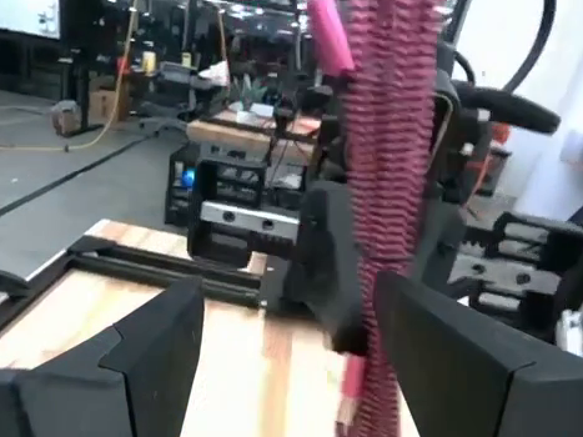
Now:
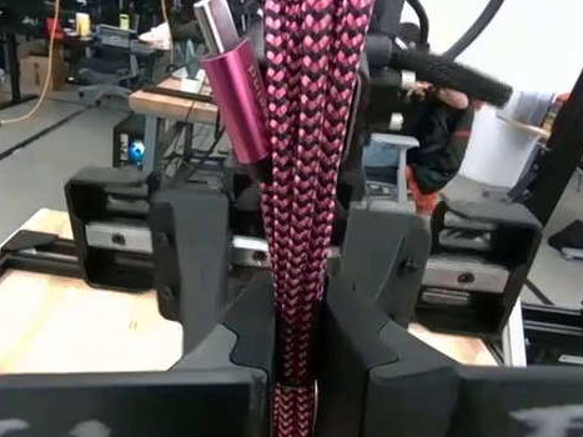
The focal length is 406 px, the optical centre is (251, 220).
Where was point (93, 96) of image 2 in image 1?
[152, 127]
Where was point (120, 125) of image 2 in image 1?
[176, 153]
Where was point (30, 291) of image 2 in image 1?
[89, 289]
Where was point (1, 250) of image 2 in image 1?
[67, 251]
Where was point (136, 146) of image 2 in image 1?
[189, 174]
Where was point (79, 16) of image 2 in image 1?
[146, 55]
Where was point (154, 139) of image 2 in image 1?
hidden
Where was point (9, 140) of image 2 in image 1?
[74, 164]
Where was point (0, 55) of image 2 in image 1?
[74, 89]
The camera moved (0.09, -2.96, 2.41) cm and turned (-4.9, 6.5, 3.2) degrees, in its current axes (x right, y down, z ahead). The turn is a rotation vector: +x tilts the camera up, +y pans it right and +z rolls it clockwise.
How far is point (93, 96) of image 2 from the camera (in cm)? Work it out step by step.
Match in image 1: (152, 127)
Lens distortion: small
With the camera's turn undone = (152, 127) rotated by (4.9, -6.5, -3.2) degrees = (92, 93)
Disparity in y = 93 - 96 = -3 px, too small to triangulate
Estimated depth ≈ 461.5 cm
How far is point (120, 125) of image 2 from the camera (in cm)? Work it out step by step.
Match in image 1: (176, 153)
Lens distortion: small
With the camera's turn undone = (176, 153) rotated by (4.9, -6.5, -3.2) degrees = (120, 120)
Disparity in y = 120 - 125 = -5 px, too small to triangulate
Estimated depth ≈ 254.0 cm
